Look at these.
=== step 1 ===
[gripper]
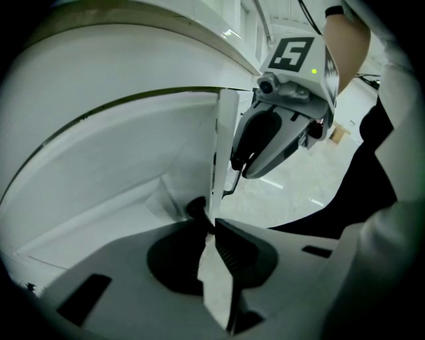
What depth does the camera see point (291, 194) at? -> 75.4 cm
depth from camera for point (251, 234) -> 6.2 cm
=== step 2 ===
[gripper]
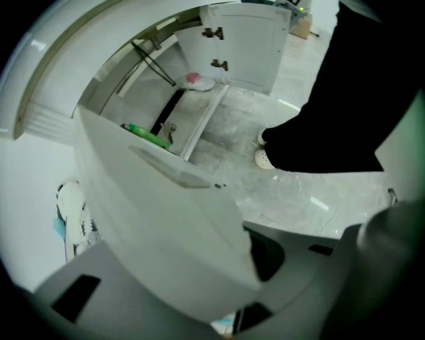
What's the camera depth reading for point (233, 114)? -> 70.2 cm
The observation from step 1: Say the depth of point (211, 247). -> 48.8 cm
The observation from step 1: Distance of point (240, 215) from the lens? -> 63.4 cm
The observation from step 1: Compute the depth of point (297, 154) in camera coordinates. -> 120.2 cm
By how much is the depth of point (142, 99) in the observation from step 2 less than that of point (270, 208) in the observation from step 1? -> 15.1 cm
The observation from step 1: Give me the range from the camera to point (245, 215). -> 62.7 cm
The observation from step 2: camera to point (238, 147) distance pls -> 67.2 cm
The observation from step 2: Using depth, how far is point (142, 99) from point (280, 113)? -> 102.1 cm
